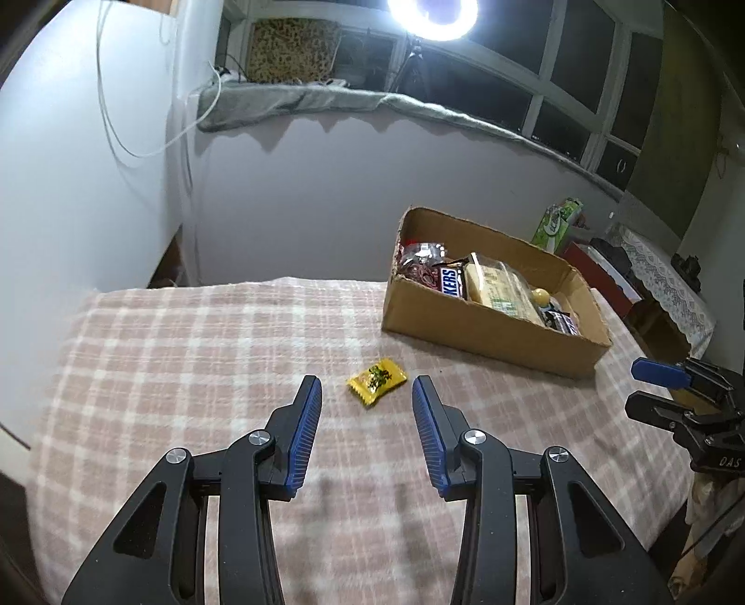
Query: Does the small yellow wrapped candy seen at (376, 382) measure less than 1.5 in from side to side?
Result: yes
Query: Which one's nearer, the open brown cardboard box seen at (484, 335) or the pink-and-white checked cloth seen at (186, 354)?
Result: the pink-and-white checked cloth
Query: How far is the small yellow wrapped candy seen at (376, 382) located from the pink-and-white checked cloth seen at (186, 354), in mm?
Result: about 163 mm
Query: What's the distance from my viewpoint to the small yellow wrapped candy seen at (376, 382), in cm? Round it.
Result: about 22 cm
